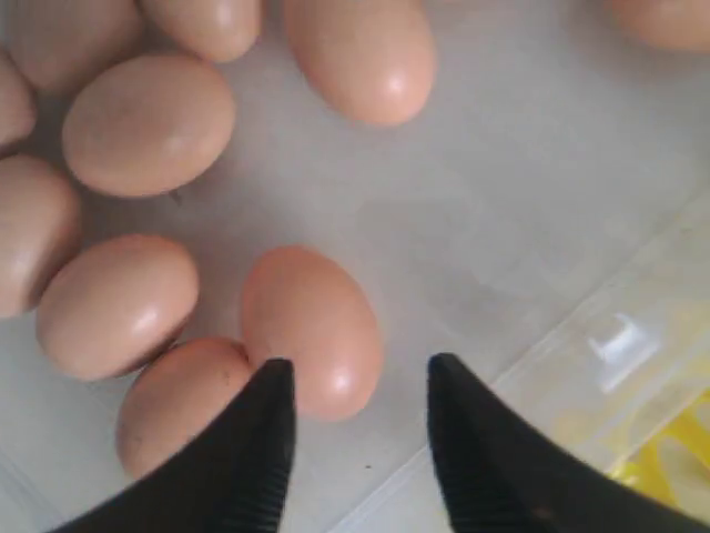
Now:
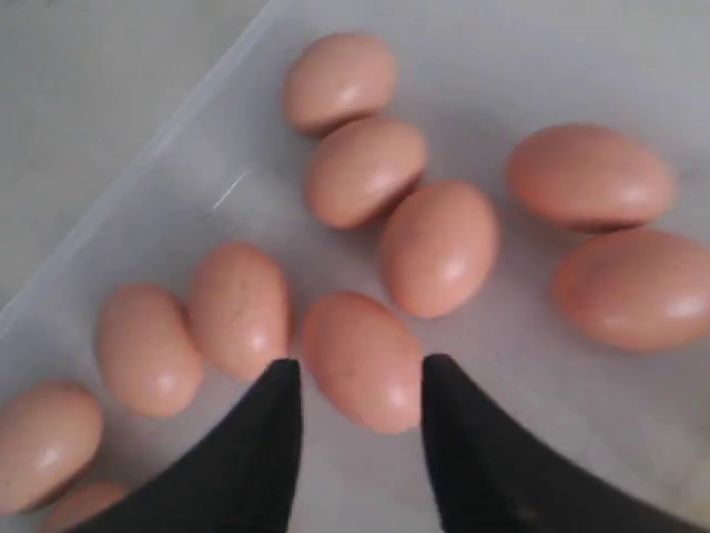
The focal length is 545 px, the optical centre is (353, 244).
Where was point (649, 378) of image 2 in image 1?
[693, 109]
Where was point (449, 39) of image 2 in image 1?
out of view
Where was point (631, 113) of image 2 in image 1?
out of view
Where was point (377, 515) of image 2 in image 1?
[367, 229]
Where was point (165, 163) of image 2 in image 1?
out of view
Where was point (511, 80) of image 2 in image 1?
out of view
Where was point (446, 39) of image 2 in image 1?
out of view
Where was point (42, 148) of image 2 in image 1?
out of view
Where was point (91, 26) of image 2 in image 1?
out of view
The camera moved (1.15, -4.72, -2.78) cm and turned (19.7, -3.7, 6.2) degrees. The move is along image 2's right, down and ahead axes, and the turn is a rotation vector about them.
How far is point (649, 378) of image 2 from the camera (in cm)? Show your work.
Same point in image 1: (693, 109)
Lens distortion: small
With the camera's turn undone = (693, 109) rotated by (-19.7, 3.7, -6.2) degrees = (724, 259)
Shift in y = 259 − 378 = -119 px
Pixels from centre = 259 − 244 = 15 px
Depth = (focal length × move down − pixels from centre × move ahead) / shift = (545 × (-4.72) − 15 × (-2.78)) / (-119) = (-2572.4 − (-41.7)) / (-119) = -2530.7 / (-119) = 21.3 cm
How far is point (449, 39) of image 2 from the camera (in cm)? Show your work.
Same point in image 1: out of view, so can't triangulate
Depth by eye ≈ 27.6 cm
